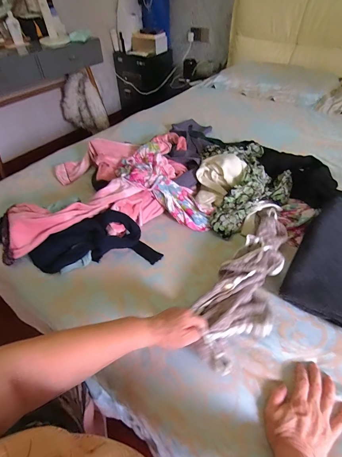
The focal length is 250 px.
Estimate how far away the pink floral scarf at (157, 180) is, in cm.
79.6
